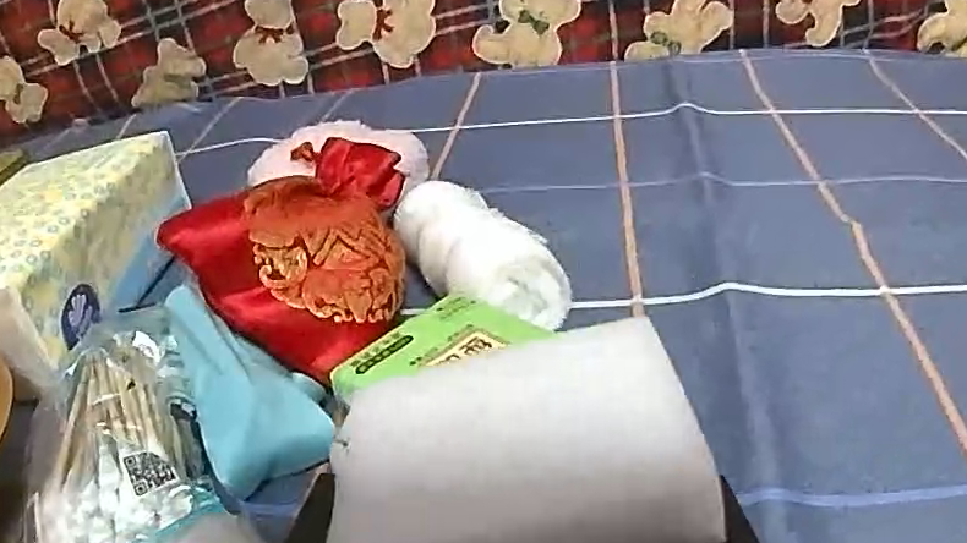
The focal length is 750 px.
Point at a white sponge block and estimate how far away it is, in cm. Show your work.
Position in the image: (518, 469)
Edges: (334, 511), (697, 426)
Apparent size = √((697 - 334)² + (511 - 426)²) = 373 px
Actual size ≈ 5.3 cm
Distance = focal length · actual size / apparent size = 750 · 5.3 / 373 = 10.7 cm
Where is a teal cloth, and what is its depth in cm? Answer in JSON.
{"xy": [260, 413], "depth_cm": 18.6}
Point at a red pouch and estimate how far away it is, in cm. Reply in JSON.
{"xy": [300, 264], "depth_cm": 21.5}
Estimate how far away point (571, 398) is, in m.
0.115
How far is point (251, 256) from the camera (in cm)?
20.4
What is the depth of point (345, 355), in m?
0.214
